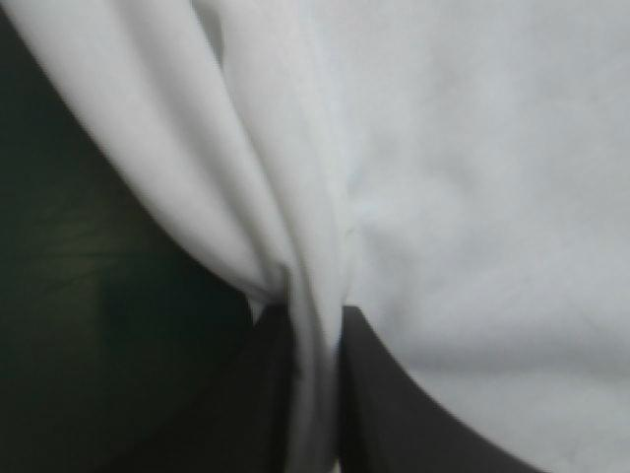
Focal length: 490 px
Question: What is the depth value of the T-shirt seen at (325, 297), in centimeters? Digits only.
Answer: 10.8

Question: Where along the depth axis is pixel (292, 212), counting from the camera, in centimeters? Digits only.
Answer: 10.6

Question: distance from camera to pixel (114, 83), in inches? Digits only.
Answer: 4.0

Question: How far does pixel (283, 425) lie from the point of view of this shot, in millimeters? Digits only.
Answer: 97

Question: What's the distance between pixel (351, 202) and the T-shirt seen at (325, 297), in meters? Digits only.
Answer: 0.024

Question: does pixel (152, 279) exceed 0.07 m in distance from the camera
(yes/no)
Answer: Yes.

